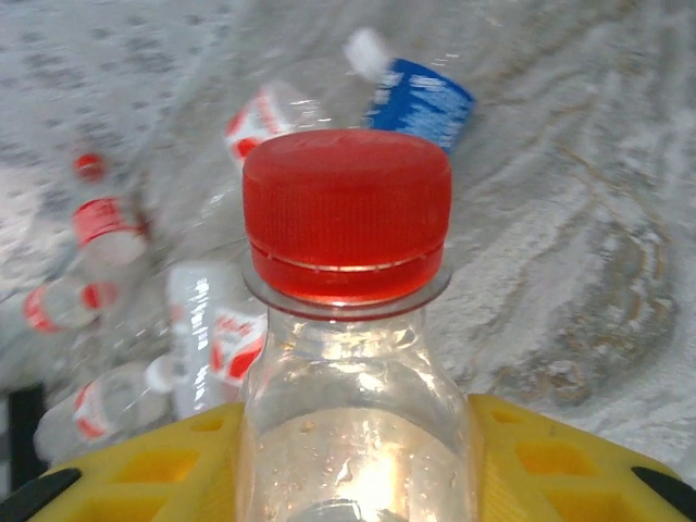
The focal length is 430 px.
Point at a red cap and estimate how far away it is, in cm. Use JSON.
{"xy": [346, 207], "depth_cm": 6.3}
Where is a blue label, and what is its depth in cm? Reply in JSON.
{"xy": [417, 102], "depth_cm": 22.7}
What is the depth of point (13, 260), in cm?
57.9
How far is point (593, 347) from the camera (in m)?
0.22
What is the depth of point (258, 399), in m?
0.08
